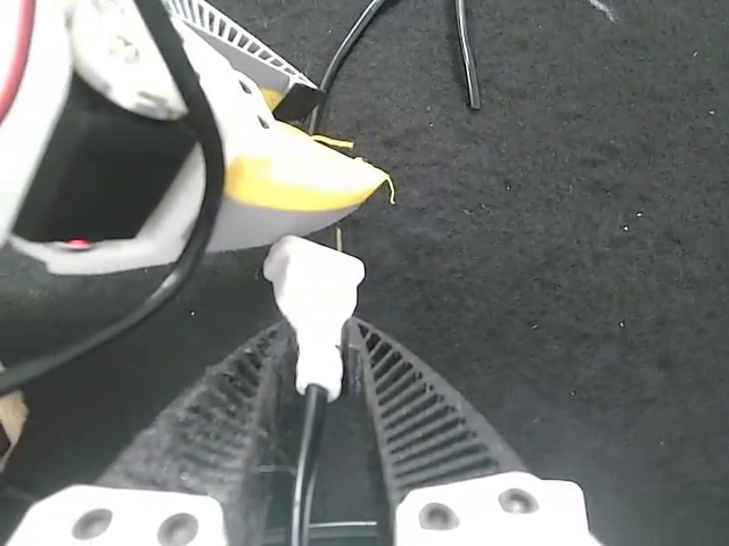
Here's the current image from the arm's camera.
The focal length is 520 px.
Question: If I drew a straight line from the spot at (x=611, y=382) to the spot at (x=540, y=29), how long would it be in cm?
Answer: 17.5 centimetres or so.

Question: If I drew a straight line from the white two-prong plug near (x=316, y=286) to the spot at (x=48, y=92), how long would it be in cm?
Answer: 7.1 centimetres or so.

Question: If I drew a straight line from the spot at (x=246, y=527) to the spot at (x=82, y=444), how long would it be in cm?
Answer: 12.0 centimetres or so.

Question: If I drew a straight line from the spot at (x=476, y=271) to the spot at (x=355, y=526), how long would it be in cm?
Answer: 10.5 centimetres or so.

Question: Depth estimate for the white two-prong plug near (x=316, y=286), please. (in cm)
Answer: Close to 13.1 centimetres.

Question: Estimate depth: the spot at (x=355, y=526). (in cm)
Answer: I'd estimate 17.4 centimetres.

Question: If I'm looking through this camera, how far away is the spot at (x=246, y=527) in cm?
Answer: Roughly 8.2 centimetres.

